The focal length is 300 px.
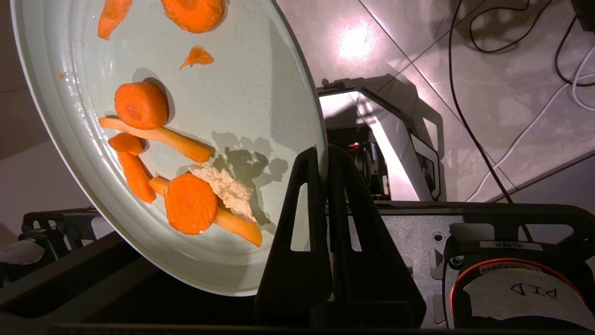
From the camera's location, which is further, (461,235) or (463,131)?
(463,131)

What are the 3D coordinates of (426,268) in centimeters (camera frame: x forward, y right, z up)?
(31.1, 13.3, -10.1)

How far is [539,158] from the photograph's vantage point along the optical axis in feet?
2.909

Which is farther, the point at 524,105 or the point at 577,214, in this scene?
the point at 524,105

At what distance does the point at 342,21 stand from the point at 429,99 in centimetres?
35.9

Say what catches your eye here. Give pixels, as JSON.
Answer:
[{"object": "pale mint-green plate", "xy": [241, 107]}, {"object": "scraps", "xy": [178, 185]}]

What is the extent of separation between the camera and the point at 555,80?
0.791 m

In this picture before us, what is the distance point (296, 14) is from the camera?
0.948 m

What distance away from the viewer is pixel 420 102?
93.5cm

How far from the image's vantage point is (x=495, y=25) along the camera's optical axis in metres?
0.783

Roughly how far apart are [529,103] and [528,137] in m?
0.104

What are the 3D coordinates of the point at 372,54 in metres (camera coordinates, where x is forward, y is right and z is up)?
(0.917, 0.226, 0.357)

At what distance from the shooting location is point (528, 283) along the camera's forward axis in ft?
0.731

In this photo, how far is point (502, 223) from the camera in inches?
10.67

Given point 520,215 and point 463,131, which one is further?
point 463,131

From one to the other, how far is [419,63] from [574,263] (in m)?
0.756

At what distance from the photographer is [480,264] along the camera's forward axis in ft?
0.843

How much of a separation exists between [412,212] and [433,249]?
0.044 meters
